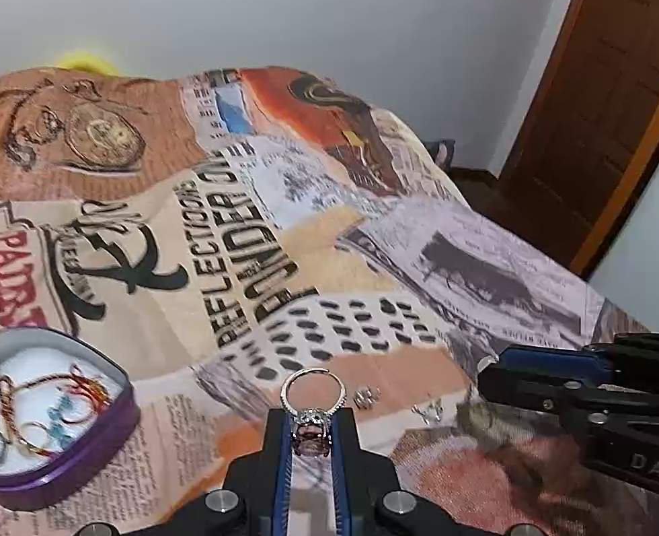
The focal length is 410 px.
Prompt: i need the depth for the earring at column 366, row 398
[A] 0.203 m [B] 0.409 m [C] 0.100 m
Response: [A]

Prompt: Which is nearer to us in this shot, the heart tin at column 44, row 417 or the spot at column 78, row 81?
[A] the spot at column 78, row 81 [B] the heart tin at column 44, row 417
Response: [B]

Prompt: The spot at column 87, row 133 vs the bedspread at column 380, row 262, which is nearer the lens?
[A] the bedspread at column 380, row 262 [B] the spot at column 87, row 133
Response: [A]

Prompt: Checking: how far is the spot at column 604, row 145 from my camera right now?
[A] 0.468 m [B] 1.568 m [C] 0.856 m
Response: [B]

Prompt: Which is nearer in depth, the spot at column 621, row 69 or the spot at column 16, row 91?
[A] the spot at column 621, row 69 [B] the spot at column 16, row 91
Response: [B]

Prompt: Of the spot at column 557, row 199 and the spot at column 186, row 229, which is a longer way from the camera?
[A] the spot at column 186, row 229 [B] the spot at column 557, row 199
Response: [B]

